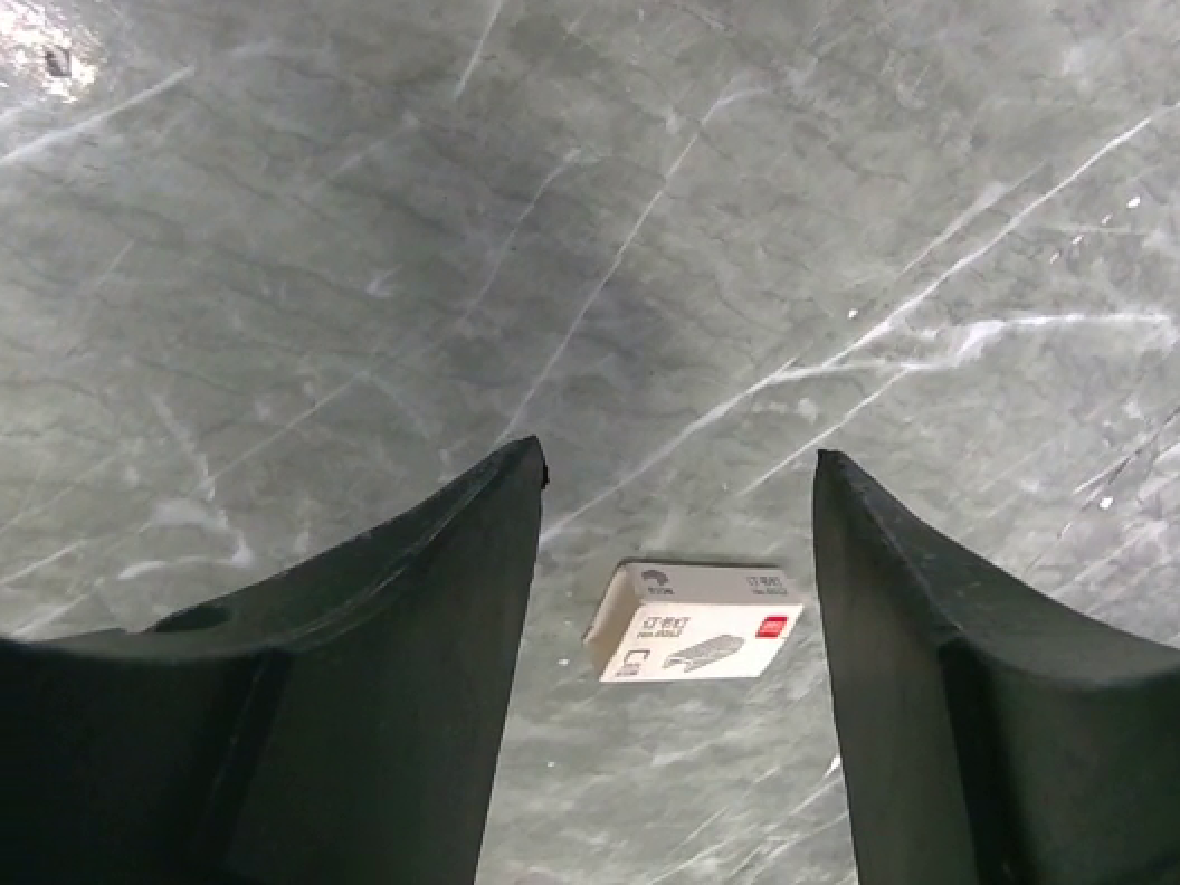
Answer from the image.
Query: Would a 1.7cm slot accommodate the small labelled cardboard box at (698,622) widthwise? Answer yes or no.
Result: No.
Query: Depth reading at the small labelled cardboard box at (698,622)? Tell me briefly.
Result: From the lens, the small labelled cardboard box at (698,622) is about 23.4cm away.
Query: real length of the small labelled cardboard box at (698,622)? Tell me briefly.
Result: Physically, the small labelled cardboard box at (698,622) is about 5.8cm in length.
